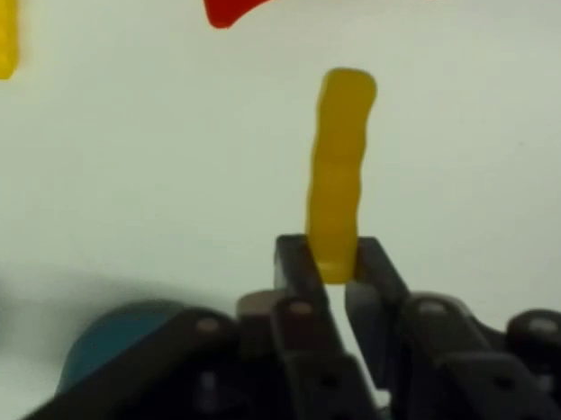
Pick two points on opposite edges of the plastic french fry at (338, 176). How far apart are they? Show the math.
Real size ≈ 1.2 cm
Edges: (310, 172), (360, 179)
Apparent size = sqrt((360 - 310)^2 + (179 - 172)^2) = 50 px
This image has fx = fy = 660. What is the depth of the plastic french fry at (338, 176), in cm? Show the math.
Distance from the camera = focal length * real size / apparent size = 660 * 1.2 / 50 = 15.8 cm
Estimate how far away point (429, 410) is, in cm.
11.1
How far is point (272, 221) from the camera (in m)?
0.34
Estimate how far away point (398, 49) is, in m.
0.28
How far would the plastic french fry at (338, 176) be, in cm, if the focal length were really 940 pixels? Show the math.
Distance from the camera = focal length * real size / apparent size = 940 * 1.2 / 50 = 22.6 cm
